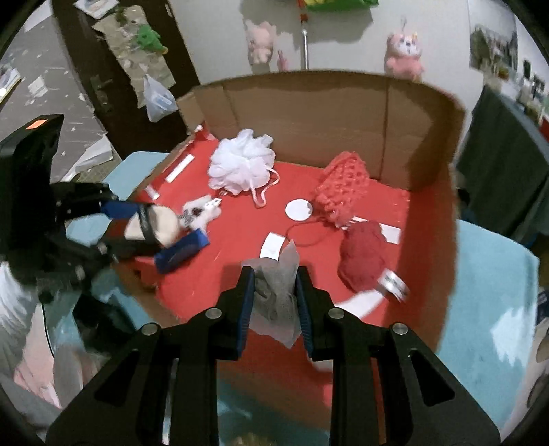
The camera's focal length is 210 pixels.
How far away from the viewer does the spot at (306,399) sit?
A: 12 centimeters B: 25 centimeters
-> A
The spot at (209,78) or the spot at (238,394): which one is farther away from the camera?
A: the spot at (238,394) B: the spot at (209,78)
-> B
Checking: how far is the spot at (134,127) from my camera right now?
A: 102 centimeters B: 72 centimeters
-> A
